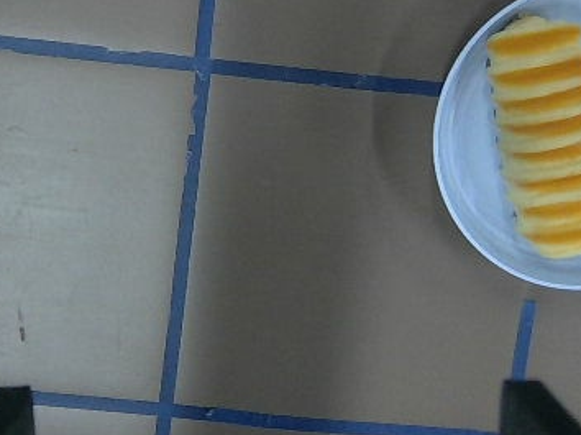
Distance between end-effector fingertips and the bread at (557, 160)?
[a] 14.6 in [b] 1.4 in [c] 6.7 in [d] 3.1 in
a
